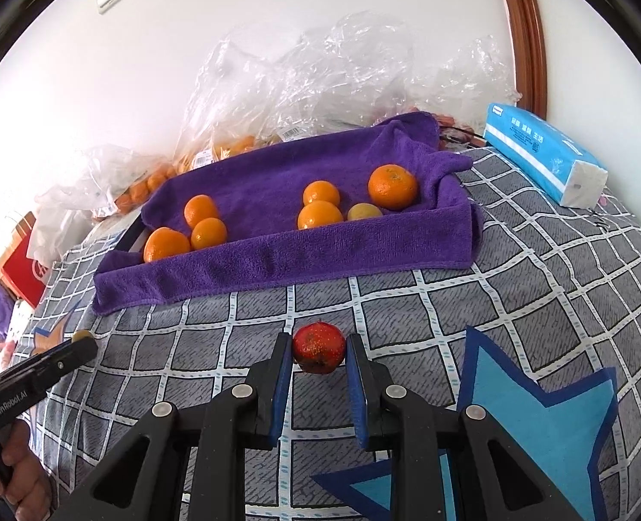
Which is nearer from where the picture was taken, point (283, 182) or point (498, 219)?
point (498, 219)

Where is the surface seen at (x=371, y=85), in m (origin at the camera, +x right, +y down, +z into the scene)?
(0.066, -0.228, 0.285)

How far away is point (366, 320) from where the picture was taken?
0.147 meters

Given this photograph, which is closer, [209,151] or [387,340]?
[387,340]

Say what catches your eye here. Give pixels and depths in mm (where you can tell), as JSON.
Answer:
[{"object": "small red speckled round fruit", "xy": [319, 353], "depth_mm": 106}, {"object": "blue-and-white tissue pack", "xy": [541, 157]}, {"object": "purple terry towel", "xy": [314, 256], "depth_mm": 167}]

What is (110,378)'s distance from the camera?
14.0 cm

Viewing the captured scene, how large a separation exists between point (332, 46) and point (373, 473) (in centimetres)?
38.4

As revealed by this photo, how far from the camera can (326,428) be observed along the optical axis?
0.105m

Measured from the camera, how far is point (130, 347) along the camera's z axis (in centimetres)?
16.1

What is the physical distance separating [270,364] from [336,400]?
48mm

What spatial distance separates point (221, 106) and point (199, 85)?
2.24 inches

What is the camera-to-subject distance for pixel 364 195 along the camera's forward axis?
238 millimetres

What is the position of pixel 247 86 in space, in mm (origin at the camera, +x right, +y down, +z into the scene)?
(-119, -288, 355)

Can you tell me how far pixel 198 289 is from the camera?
0.183 metres

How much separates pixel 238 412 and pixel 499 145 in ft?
1.183

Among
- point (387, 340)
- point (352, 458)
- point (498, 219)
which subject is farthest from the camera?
point (498, 219)

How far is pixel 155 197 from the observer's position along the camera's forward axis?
300 mm

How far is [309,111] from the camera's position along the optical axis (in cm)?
32.6
